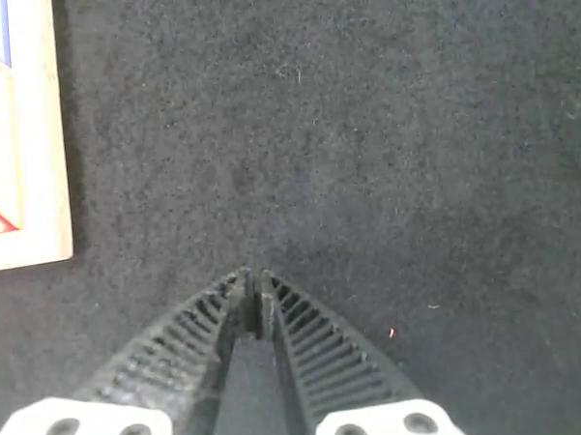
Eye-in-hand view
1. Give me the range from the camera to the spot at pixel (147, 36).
~5.5 in
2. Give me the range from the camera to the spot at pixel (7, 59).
~5.3 in
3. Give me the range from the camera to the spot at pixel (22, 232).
~5.2 in
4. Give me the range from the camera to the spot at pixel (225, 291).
~4.5 in
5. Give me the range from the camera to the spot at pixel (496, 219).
~5.2 in
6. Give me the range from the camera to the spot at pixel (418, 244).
~5.2 in
